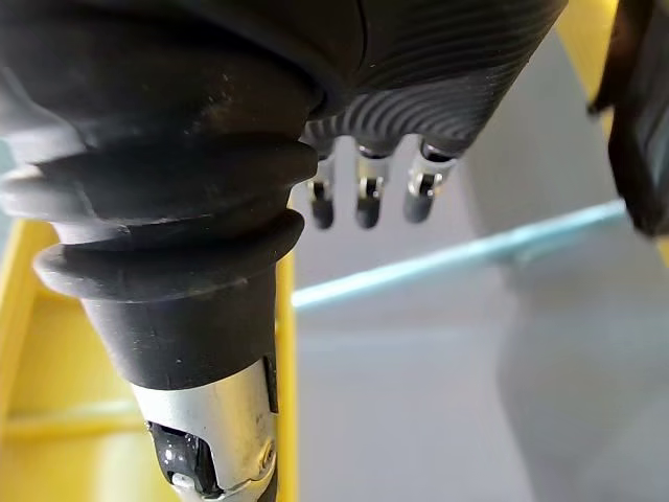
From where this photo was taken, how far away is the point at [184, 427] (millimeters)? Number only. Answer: 70
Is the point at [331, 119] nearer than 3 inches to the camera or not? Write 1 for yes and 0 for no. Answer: 0
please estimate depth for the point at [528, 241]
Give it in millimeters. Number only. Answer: 786
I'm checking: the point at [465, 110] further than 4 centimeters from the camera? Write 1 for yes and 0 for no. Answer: 1
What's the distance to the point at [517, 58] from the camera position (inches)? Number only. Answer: 3.2
